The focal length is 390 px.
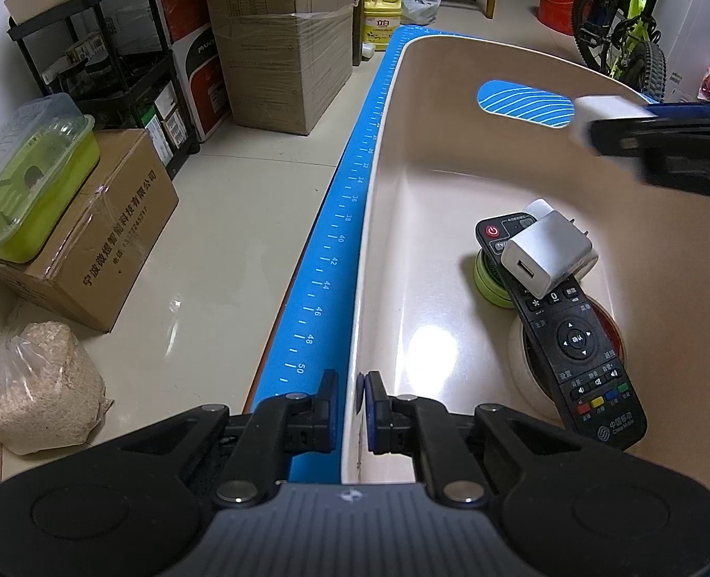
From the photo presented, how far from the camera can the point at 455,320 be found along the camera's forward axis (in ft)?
0.768

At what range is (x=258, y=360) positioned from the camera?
698 mm

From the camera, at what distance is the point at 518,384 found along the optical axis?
0.681 feet

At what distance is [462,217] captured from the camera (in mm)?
277

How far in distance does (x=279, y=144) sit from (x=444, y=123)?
0.806 meters

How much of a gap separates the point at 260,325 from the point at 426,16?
149.1cm

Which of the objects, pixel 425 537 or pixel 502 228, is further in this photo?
pixel 502 228

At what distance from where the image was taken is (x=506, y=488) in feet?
0.214

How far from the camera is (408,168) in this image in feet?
0.955

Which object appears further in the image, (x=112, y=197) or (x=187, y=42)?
(x=187, y=42)

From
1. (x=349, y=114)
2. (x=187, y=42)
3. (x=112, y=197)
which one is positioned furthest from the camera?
(x=349, y=114)

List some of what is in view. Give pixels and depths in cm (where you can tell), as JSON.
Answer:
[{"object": "tape roll", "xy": [528, 363], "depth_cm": 19.9}, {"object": "bin", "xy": [388, 167]}]

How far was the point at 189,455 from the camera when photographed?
0.066 meters

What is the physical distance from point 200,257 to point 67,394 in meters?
0.416

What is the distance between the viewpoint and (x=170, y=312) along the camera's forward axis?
73.6 centimetres

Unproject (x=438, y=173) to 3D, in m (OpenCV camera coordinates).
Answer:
(0.067, -0.093, 0.298)

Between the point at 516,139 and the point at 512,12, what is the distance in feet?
6.862

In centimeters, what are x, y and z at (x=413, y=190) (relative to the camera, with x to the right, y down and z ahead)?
(4.5, -7.6, 28.9)
